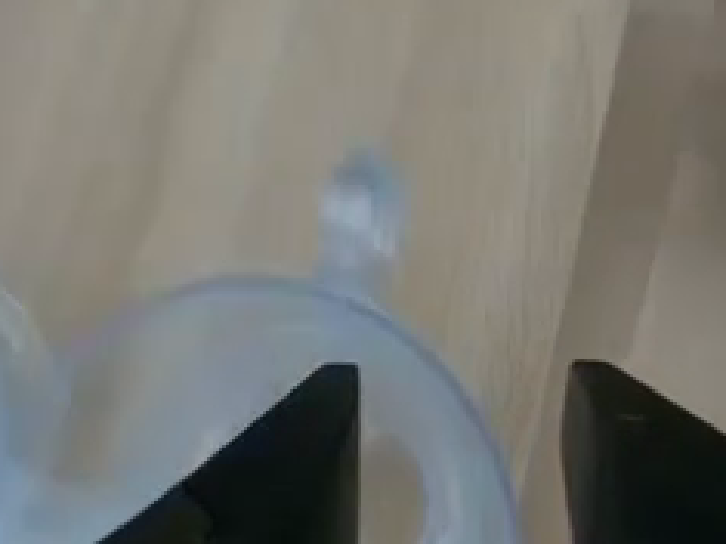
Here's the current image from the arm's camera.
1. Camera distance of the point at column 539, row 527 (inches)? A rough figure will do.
14
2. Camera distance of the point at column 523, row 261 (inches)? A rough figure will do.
8
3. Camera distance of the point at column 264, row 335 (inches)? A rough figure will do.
8
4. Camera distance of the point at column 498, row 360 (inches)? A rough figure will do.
8
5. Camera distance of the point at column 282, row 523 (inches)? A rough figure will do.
3
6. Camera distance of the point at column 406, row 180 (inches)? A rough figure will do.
9
